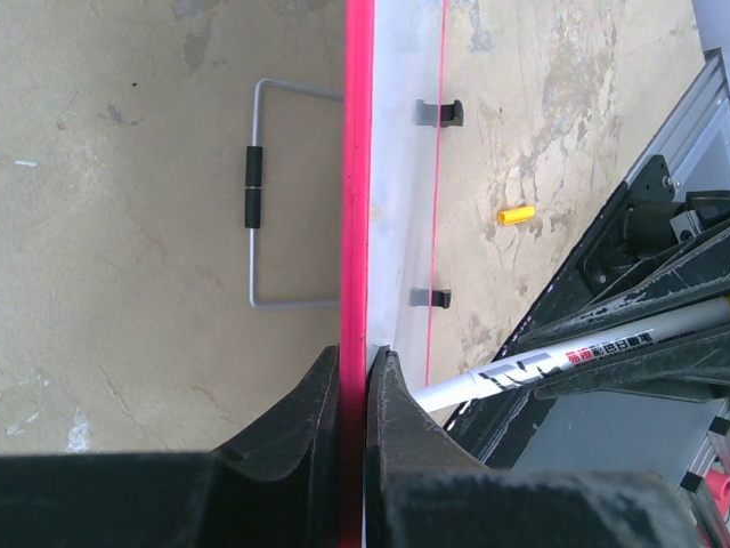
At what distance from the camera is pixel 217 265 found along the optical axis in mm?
328

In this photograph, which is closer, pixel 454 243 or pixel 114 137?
pixel 114 137

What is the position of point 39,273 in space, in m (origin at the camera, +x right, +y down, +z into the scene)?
(-0.180, 0.000, 0.276)

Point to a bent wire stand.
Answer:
(257, 193)

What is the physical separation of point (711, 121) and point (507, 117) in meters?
0.409

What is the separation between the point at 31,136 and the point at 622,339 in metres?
0.299

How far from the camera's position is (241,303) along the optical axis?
340 millimetres

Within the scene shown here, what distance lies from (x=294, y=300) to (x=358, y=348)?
10.02 inches

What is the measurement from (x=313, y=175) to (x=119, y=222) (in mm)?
131

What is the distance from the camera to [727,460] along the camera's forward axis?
0.830m

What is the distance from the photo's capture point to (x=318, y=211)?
362mm

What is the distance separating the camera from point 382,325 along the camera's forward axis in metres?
0.136

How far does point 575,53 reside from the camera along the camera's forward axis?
19.39 inches

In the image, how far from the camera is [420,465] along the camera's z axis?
0.069m

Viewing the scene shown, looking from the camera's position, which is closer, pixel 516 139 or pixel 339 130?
pixel 339 130

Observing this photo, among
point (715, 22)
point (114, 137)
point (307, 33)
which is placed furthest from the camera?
point (715, 22)

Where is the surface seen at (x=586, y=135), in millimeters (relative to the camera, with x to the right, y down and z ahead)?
(241, -150, 520)

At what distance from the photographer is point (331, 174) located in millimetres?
364
